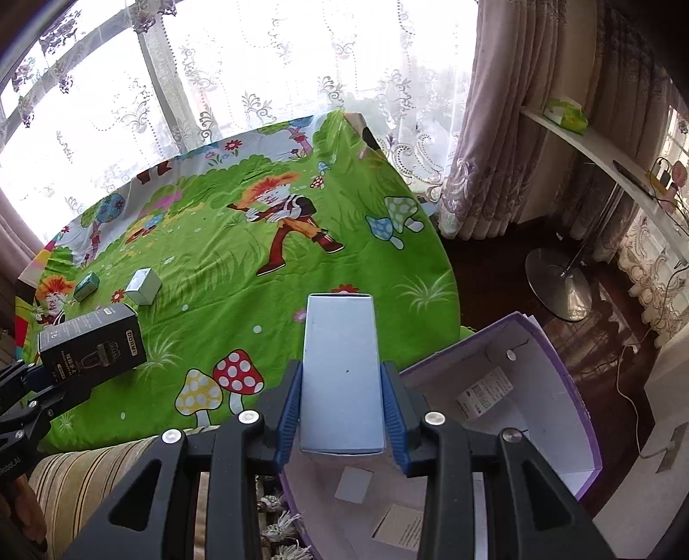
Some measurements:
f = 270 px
Q1. How far back from the lens is the tall white box seen at (342,371)? In centimetres, please. Digits only.
A1. 11.4

Q2. Can you tell me whether the spot at (275,523) or the spot at (484,108) is closer to the camera?
A2. spot at (275,523)

Q3. Work out which of the spot at (373,164) and the spot at (427,144) is closer to the camera.
A3. spot at (373,164)

Q4. Estimate how far from the lens the spot at (481,450) is. In centimetres, please. Digits only.
A4. 6.2

